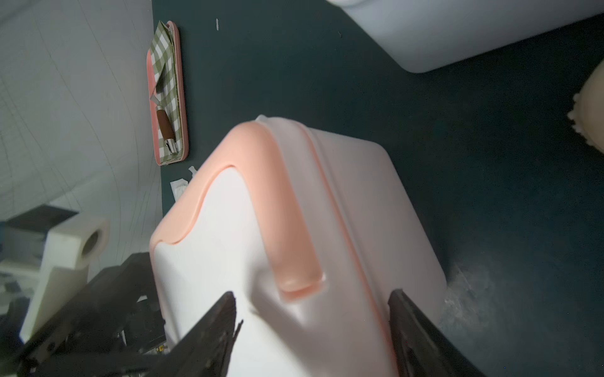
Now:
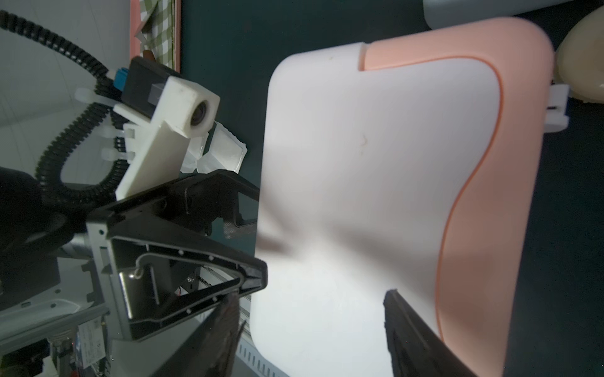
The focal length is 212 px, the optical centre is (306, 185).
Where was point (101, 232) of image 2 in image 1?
out of view
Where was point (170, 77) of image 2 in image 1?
moved
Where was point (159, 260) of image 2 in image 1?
out of view
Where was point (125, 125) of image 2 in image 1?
moved
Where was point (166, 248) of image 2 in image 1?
out of view
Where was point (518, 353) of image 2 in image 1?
out of view
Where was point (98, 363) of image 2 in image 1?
out of view
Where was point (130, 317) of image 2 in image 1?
out of view
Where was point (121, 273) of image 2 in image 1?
out of view
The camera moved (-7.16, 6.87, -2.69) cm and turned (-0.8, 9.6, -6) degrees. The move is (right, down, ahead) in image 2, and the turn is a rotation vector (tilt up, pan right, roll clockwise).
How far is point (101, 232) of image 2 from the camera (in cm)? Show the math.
Match in image 1: out of view, so can't triangulate
Depth by eye: about 12.1 cm
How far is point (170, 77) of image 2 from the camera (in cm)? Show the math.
Match in image 1: it moved, so can't triangulate
Depth by eye: about 14.0 cm
